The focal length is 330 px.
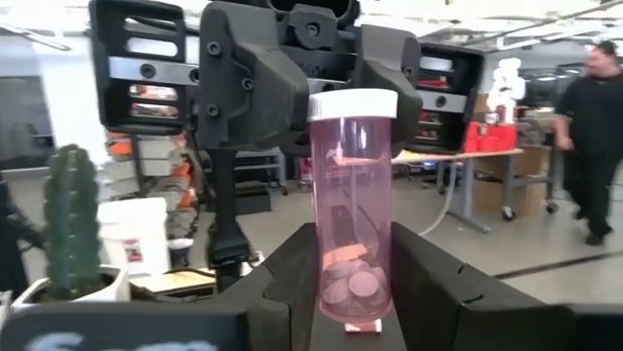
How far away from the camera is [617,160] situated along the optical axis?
241.7cm

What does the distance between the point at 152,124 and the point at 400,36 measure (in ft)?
0.401

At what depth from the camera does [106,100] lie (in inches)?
5.66

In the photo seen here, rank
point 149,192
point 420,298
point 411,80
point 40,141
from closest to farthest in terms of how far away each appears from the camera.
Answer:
point 420,298 < point 411,80 < point 149,192 < point 40,141

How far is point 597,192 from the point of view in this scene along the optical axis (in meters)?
2.541

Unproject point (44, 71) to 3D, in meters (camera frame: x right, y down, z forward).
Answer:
(-3.468, -1.353, 4.295)

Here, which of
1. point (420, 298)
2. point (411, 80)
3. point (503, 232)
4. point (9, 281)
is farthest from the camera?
point (503, 232)

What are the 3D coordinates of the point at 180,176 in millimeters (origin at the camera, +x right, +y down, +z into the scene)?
(-1186, 10, 2975)

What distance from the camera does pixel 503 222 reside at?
10.458 ft

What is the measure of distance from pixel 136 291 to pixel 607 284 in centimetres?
275.0

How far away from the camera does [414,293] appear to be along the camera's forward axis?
7.7 centimetres

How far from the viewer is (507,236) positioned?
2.879 m

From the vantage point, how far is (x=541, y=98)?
495.3 cm

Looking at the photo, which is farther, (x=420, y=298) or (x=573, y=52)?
(x=573, y=52)

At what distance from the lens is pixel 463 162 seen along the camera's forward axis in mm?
3173

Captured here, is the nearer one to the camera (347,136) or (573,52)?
(347,136)

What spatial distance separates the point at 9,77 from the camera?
13.955 ft

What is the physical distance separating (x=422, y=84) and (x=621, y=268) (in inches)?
120.98

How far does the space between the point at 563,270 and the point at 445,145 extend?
2.800 metres

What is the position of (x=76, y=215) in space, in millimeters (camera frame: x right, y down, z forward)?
(-338, 58, 472)

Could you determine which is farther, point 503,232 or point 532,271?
point 503,232

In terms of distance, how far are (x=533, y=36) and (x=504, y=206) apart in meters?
3.259

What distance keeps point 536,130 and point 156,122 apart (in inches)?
148.68
